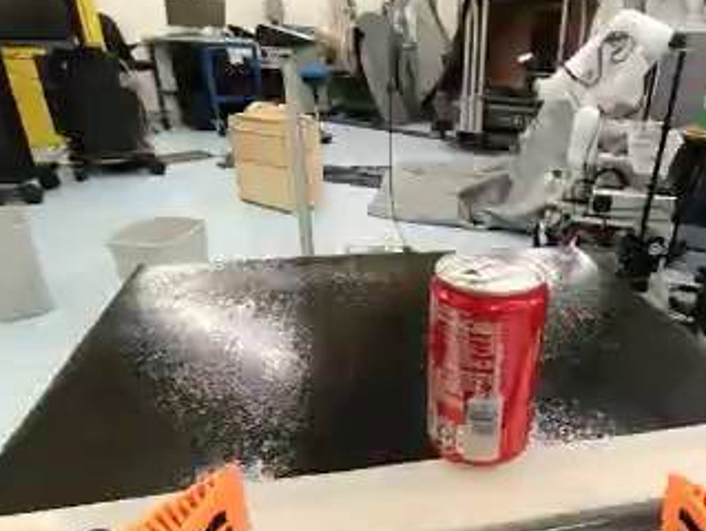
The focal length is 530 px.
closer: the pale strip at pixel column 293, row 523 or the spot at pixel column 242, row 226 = The pale strip at pixel column 293, row 523
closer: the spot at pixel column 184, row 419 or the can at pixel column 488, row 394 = The can at pixel column 488, row 394
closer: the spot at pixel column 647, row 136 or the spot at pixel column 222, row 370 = The spot at pixel column 222, row 370
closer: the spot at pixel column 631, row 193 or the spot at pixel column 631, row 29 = The spot at pixel column 631, row 29
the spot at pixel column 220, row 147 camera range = 6.16 m
